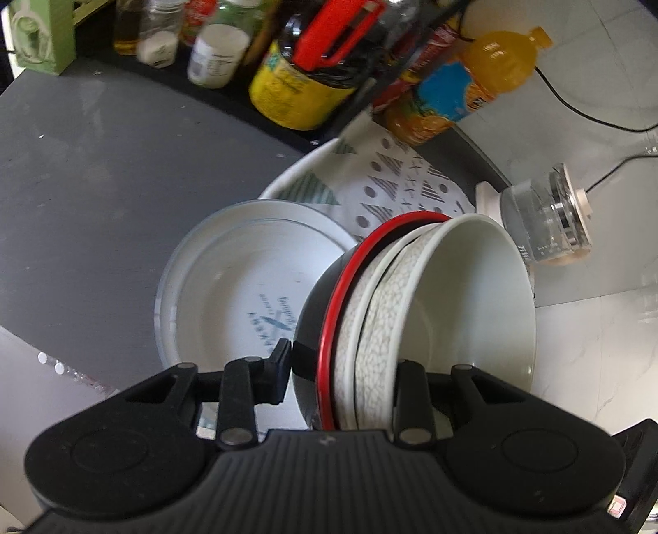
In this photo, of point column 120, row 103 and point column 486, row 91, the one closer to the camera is point column 120, row 103.
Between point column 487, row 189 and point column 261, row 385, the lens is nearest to point column 261, row 385.
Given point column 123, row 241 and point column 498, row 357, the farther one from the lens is point column 123, row 241.
